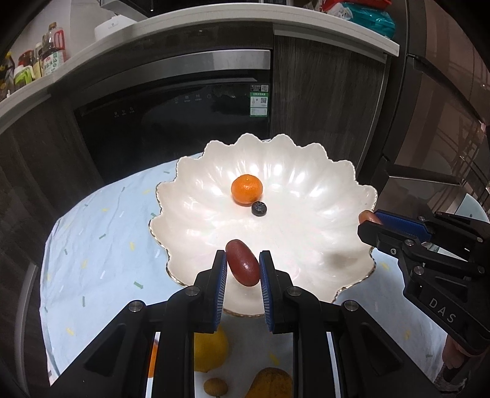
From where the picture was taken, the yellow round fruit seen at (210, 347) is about 0.122 meters away.
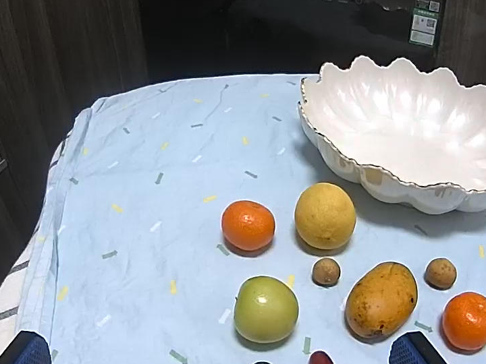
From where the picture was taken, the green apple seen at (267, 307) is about 0.273 meters away.
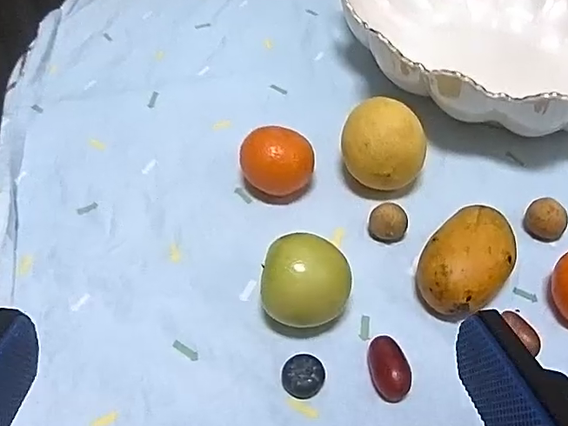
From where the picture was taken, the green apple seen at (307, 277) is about 0.248 meters away.
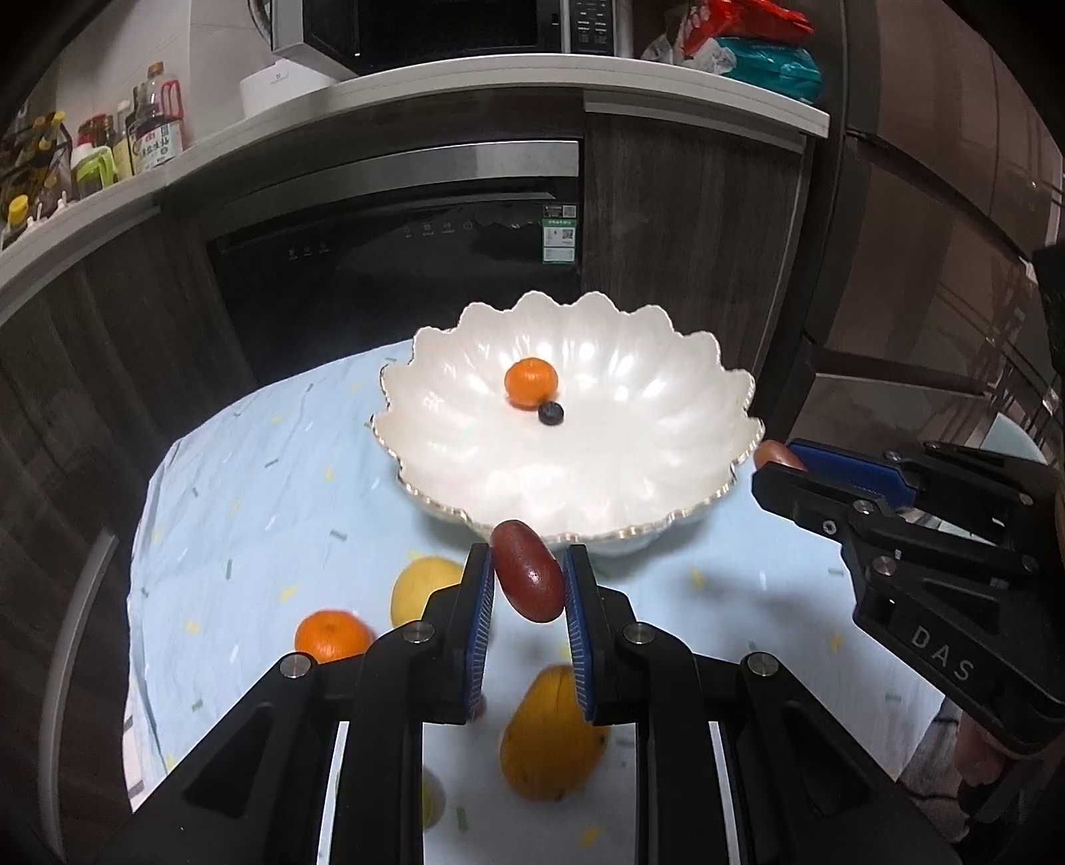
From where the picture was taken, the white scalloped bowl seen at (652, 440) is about 0.327 meters away.
